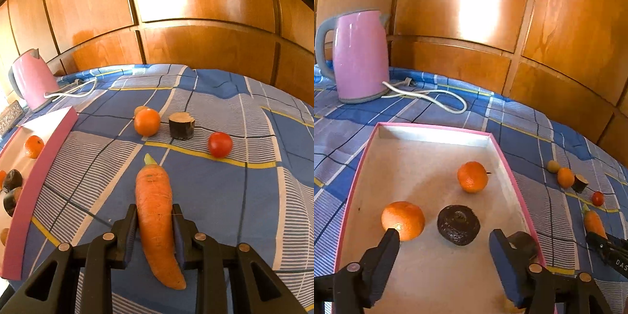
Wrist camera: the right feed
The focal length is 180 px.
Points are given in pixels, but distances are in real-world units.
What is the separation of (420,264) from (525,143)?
0.32m

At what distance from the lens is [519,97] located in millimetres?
528

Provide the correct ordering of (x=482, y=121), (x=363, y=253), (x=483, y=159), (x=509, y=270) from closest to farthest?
(x=509, y=270), (x=363, y=253), (x=483, y=159), (x=482, y=121)

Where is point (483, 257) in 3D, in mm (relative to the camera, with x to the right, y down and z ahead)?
(16, 100, 163)

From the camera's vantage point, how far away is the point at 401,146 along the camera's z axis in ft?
0.85

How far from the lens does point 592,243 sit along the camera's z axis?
0.21 m

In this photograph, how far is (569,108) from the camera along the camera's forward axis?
510 mm

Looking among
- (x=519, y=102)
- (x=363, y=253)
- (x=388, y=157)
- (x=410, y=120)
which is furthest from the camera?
(x=519, y=102)

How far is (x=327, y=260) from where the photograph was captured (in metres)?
0.11

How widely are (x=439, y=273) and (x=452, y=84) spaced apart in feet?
1.62

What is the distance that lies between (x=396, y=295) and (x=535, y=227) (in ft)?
0.60

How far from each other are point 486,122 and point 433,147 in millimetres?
163

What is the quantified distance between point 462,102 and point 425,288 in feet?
1.33

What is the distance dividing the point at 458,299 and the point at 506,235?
0.297ft

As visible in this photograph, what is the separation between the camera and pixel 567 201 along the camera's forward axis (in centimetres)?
28.0

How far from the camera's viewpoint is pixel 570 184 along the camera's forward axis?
295mm

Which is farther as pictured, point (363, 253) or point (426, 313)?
point (363, 253)

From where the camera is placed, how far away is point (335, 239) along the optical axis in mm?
132

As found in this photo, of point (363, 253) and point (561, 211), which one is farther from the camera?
point (561, 211)

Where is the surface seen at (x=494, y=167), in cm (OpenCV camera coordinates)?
(3.6, 1.6, 27.4)

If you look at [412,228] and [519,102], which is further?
[519,102]

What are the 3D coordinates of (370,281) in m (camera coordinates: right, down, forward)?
(-0.041, 0.052, 0.054)

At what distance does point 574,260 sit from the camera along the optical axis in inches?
7.32
